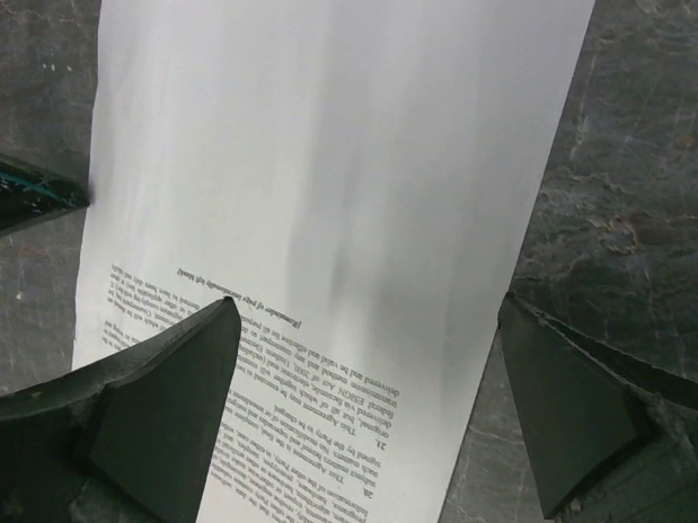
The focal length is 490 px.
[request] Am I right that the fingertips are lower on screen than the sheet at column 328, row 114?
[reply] yes
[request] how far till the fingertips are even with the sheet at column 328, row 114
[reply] 68 mm
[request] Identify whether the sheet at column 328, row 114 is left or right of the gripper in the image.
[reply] left
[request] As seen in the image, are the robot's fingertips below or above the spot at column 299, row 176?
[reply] below
